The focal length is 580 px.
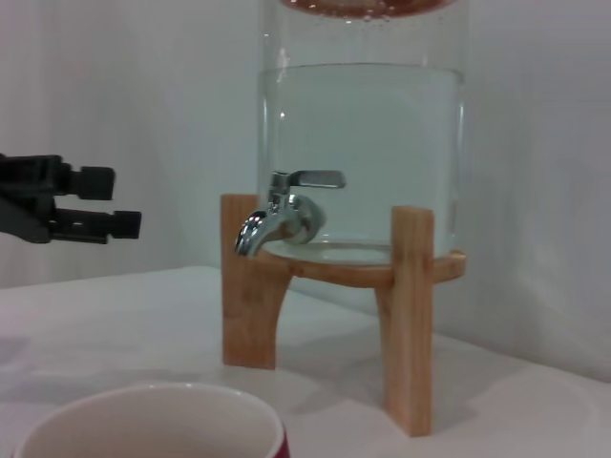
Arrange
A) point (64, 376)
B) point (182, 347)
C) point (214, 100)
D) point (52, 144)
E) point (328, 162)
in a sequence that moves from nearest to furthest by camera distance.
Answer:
point (328, 162), point (64, 376), point (182, 347), point (214, 100), point (52, 144)

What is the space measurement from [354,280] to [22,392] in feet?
0.908

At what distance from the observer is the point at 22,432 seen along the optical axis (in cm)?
39.0

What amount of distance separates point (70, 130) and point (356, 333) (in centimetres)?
91.6

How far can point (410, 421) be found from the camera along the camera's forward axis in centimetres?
38.9

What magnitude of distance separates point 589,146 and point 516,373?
0.668ft

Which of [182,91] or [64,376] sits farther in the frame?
[182,91]

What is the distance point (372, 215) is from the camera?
1.307ft

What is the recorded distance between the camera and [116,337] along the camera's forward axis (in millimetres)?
591

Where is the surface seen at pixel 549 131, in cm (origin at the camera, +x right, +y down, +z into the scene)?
(20.6, -8.8, 50.6)

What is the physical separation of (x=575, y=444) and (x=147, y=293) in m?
0.546

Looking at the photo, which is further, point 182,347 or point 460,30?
point 182,347

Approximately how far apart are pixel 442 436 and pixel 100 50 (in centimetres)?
101.0

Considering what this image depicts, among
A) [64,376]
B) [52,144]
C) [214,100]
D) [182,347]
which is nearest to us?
[64,376]

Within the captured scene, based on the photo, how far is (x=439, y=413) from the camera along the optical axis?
431 millimetres

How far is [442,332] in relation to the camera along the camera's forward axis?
0.614 m

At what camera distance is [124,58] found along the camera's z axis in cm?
106.0

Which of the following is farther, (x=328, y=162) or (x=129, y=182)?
(x=129, y=182)

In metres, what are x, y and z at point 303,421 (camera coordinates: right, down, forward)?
(-0.006, 0.136, 0.416)

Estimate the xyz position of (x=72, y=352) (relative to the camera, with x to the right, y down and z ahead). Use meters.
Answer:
(-0.223, 0.112, 0.543)

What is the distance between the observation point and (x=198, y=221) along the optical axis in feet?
3.082

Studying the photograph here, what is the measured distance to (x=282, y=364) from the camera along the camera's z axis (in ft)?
1.718

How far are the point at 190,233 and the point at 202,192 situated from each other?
0.263ft
